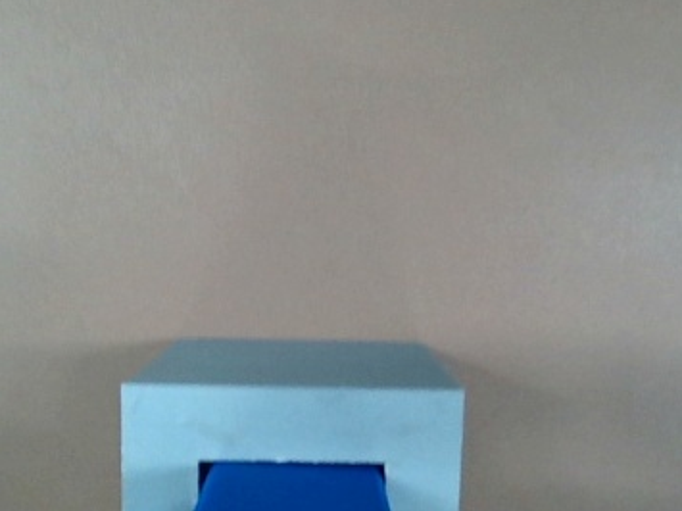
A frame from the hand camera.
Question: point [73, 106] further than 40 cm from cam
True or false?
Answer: false

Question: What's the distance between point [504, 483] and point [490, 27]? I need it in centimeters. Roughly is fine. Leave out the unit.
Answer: 17

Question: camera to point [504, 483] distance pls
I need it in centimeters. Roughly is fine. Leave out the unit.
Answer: 28

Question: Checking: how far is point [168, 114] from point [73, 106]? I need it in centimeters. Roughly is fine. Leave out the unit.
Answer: 3

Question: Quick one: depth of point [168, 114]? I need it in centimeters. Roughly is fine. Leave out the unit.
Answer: 27

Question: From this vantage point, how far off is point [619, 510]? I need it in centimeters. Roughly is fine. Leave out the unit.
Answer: 28

